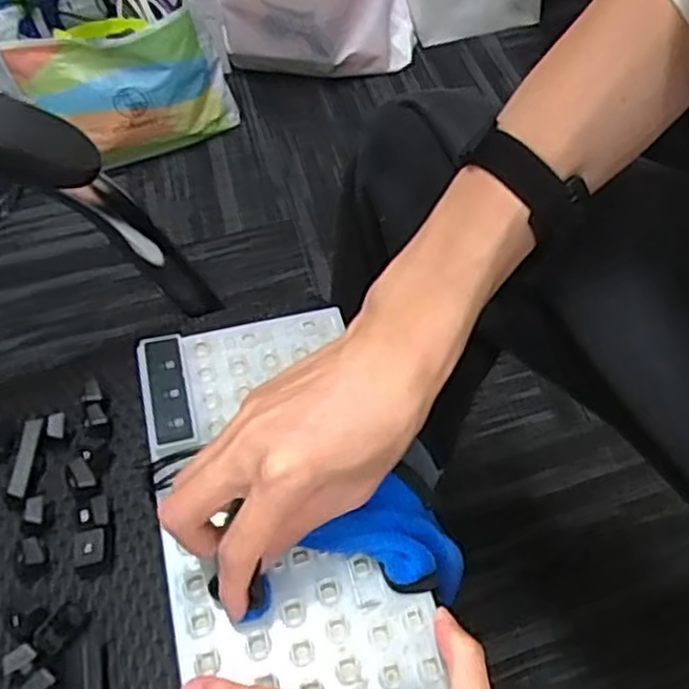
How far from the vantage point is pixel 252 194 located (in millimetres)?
1276

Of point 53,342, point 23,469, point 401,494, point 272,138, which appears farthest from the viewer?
point 272,138

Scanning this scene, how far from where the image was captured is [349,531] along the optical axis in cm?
38.9

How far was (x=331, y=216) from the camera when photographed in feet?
4.084

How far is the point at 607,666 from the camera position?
78.1 cm

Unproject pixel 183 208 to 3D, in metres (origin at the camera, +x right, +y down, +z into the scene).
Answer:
(-0.253, -0.226, 1.256)

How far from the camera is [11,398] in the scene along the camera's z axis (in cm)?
116.0

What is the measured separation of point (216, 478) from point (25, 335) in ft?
3.047

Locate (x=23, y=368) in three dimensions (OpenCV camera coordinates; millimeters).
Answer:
(-453, 31, 1169)

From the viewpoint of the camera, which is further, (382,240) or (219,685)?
(382,240)

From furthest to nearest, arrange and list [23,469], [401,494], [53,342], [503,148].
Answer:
1. [53,342]
2. [23,469]
3. [401,494]
4. [503,148]

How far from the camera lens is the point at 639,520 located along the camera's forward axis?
85.3 centimetres

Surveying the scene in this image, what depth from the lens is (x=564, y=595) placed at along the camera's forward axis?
0.830 m

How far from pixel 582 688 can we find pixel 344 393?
604 millimetres

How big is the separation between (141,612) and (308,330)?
0.601 feet

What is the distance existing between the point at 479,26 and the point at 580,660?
1193 millimetres

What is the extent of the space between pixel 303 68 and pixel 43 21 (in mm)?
441

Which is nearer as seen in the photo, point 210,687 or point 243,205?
point 210,687

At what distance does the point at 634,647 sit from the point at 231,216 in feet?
2.886

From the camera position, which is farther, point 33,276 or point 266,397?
point 33,276

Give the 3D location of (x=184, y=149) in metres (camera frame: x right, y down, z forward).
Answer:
(-0.269, -0.345, 1.338)

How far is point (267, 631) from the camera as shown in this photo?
1.247 ft

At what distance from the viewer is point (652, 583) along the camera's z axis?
814 millimetres
